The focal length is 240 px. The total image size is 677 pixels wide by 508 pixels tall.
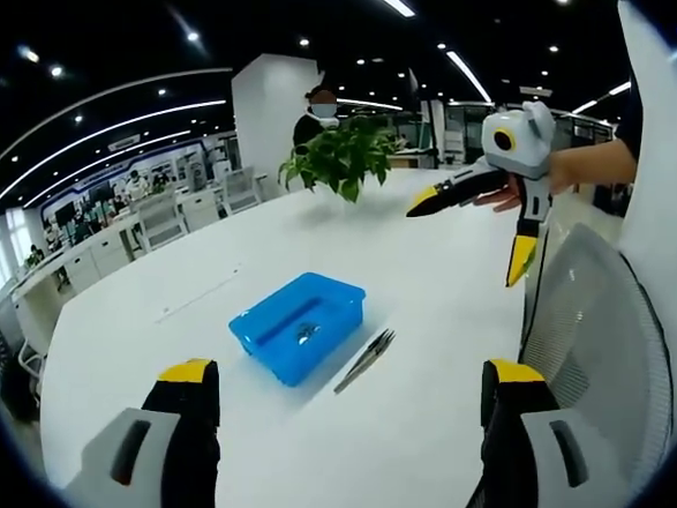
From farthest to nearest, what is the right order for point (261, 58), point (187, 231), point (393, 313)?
point (261, 58) > point (187, 231) > point (393, 313)

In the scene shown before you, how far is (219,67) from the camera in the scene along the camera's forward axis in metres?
2.709

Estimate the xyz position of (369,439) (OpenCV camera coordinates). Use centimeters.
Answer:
(2.9, 18.3, 18.9)

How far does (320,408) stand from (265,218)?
2.738 ft

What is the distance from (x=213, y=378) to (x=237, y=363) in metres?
0.248

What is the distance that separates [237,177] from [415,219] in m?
2.579

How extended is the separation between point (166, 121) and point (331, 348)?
19.743 ft

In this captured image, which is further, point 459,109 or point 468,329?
point 459,109

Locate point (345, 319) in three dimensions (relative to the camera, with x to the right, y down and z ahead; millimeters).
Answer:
(9, 87, 317)

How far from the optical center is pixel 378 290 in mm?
423

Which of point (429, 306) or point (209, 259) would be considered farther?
point (209, 259)

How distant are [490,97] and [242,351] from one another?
20.354ft

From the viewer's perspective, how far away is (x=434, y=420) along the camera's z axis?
19.3 centimetres

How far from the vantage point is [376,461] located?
16.5cm

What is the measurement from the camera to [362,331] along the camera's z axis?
33.7 cm

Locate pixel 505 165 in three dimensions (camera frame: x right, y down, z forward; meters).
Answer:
(0.183, -0.098, 0.209)

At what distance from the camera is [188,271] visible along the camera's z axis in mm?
592

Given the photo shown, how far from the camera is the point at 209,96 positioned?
3.624m

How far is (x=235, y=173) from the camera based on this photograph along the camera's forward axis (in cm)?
264.6

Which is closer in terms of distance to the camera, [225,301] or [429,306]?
[429,306]

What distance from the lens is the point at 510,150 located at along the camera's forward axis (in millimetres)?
187

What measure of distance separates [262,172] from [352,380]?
351.2 centimetres

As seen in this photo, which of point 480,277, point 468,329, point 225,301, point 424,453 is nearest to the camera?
point 424,453
